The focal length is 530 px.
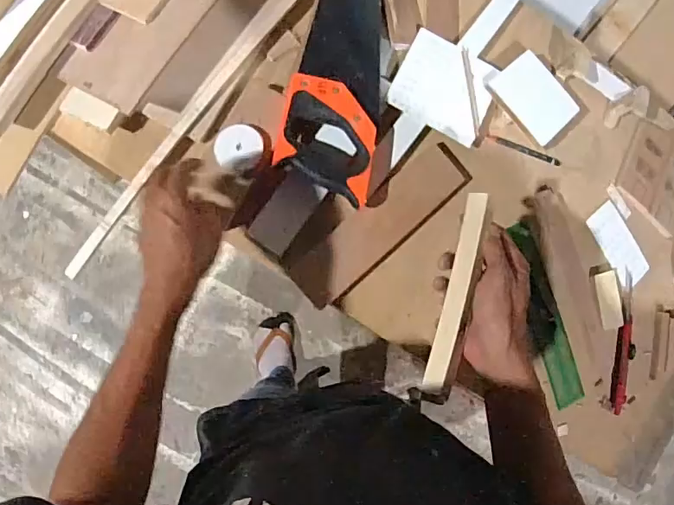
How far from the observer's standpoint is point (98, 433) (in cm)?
38.1

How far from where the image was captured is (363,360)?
4.664 ft

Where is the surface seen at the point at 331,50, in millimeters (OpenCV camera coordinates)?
(-3, -252, 633)

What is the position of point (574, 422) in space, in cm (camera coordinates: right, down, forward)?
(33.6, 23.0, 66.2)

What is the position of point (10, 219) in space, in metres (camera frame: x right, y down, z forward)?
(-1.017, -0.109, 1.445)

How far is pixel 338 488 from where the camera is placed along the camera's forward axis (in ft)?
1.043

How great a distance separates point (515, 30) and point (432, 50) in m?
0.160

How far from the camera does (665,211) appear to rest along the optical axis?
68.9 cm

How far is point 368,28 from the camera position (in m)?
0.645

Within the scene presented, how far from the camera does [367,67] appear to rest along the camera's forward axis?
0.636 meters

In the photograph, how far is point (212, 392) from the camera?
4.617ft

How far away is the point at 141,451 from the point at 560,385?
53.2 centimetres

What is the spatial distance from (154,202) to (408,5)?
445 millimetres

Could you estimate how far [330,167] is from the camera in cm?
63.2

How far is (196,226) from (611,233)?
0.559 meters

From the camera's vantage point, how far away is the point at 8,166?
1.991 ft
